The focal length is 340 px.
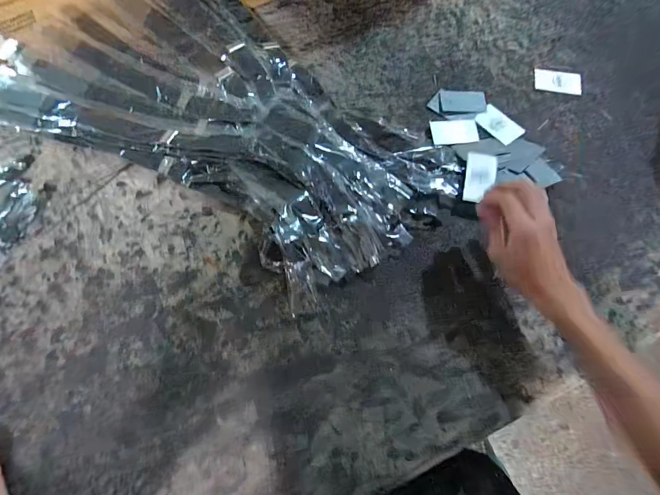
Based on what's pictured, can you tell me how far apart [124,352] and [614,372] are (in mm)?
566

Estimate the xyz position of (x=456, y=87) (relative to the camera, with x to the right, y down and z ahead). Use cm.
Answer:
(20.2, -25.5, 53.5)

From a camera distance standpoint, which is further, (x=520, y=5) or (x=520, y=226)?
(x=520, y=5)

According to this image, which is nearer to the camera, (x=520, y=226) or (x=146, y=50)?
(x=520, y=226)

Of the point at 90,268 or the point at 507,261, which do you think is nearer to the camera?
the point at 507,261

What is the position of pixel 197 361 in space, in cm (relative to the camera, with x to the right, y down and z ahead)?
(-16.8, 14.5, 42.8)

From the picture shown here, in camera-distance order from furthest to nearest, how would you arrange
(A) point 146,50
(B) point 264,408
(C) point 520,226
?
(A) point 146,50 → (B) point 264,408 → (C) point 520,226

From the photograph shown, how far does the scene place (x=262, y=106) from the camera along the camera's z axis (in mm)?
470

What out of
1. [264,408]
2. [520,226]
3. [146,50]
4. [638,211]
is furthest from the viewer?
[146,50]

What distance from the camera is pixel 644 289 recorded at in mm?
439

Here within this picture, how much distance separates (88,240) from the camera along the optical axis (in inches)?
19.00

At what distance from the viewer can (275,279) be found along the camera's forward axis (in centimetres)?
45.8

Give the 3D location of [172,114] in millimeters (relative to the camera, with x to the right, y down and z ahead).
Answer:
(-240, -202, 513)

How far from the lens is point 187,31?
1.801 feet

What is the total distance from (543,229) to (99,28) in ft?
2.378

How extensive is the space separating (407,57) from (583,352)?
1.621 feet

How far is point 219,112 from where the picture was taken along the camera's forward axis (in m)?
0.493

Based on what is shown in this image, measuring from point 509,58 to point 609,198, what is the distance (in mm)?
275

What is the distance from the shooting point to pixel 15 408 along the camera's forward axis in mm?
414

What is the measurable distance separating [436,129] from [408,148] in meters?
0.065

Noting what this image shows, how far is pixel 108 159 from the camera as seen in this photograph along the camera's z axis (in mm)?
515

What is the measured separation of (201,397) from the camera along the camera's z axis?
1.361 ft

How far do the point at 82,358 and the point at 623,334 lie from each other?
2.284 ft
